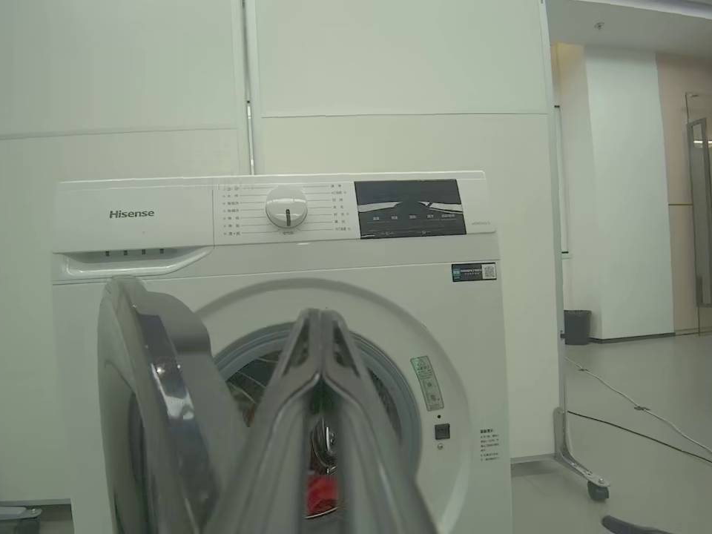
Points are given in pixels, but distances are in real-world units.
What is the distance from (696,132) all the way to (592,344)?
1992 mm

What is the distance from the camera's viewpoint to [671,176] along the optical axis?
312.6cm

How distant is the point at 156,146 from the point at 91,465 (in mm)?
804

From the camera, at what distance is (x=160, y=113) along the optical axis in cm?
92.2

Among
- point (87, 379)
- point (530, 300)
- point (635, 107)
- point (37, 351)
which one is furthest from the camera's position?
point (635, 107)

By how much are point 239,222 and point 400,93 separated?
2.627 ft

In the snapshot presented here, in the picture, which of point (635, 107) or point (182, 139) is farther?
point (635, 107)

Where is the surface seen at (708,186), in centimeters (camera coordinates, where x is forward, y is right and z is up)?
(313.0, 290.6, 66.5)

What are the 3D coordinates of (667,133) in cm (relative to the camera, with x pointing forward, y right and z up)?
(311.5, 256.9, 110.6)

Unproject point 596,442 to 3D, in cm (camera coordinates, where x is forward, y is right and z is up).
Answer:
(142.2, 89.0, -65.2)

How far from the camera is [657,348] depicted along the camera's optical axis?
2.814 meters

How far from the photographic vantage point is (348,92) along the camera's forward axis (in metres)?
1.010

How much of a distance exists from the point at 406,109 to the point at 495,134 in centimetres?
28.0

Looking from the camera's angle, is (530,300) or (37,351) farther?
(530,300)

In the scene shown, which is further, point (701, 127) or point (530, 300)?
point (701, 127)

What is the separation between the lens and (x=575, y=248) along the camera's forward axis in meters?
3.247

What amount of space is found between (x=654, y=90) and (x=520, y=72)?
2.924 meters

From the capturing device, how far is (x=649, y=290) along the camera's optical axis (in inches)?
122.09

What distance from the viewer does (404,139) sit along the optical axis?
1048 mm

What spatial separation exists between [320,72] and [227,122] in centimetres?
29.2

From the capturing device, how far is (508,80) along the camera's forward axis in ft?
3.586

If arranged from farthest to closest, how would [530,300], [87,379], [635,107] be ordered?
[635,107] → [530,300] → [87,379]

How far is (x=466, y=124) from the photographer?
1.080 m
